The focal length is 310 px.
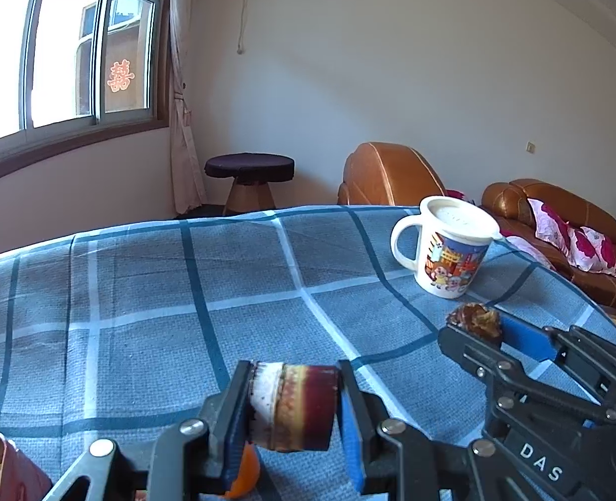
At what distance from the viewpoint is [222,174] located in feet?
6.164

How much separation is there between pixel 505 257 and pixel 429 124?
84.76 inches

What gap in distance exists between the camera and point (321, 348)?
244 mm

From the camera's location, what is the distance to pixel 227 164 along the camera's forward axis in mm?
1876

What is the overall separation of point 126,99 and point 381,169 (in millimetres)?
1665

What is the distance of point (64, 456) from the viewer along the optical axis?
0.374 ft

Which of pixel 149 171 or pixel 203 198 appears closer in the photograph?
pixel 149 171

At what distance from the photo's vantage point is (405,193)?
1.171 meters

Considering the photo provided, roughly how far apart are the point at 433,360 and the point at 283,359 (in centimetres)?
13.4

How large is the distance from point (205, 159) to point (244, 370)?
253.9cm

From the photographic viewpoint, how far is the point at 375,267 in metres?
0.362

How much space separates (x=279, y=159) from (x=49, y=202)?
148.9 centimetres

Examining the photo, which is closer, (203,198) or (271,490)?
(271,490)

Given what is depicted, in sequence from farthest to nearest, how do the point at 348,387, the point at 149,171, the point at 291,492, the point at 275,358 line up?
the point at 149,171 → the point at 275,358 → the point at 291,492 → the point at 348,387

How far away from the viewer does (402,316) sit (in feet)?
0.979

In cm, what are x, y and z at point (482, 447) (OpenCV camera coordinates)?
(4.8, 5.1, 5.9)

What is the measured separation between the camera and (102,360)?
0.621 ft

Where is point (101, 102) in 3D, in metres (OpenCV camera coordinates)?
(-1.112, -0.872, 1.265)

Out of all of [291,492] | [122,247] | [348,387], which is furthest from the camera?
[122,247]

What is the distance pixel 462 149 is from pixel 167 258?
2.517 metres

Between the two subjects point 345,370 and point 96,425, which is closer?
point 345,370

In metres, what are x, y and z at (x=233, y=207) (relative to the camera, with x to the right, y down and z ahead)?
(-0.513, -0.308, 2.063)

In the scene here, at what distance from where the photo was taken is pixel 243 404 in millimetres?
85
